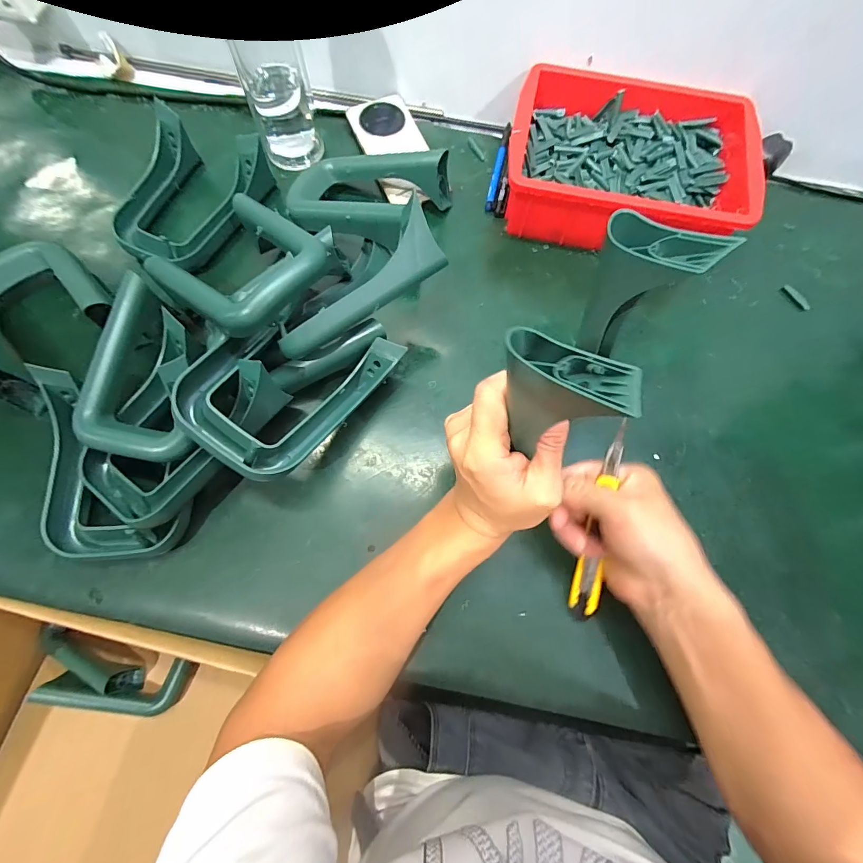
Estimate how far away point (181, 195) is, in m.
0.385
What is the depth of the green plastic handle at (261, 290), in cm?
32.3
